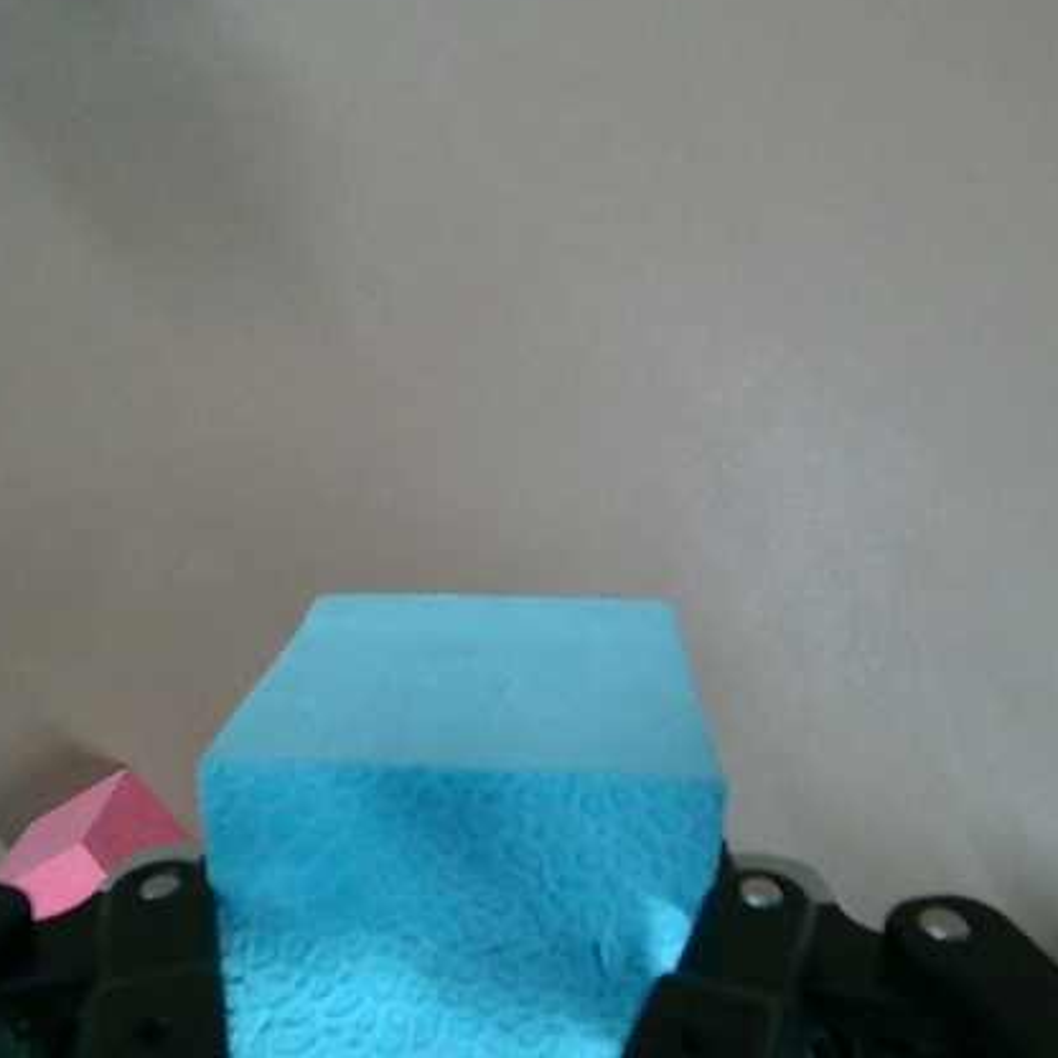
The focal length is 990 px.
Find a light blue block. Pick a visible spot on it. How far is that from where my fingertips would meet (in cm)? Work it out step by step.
Where the fingertips would meet: at (485, 831), depth ≈ 16.4 cm
Light blue block: at (464, 802), depth ≈ 10.5 cm
Forward = object depth − fingertip depth = 10.5 − 16.4 = -5.9 cm
Right of the fingertips ≈ 0.2 cm
Down from the fingertips ≈ -2.6 cm
Distance = √(forward² + right² + down²) = √((-5.9)² + 0.2² + (-2.6)²) = 6.5 cm
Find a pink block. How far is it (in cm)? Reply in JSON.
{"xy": [72, 848], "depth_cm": 41.5}
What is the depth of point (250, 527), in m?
0.446
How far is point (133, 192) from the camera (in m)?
0.404
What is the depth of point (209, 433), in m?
0.433
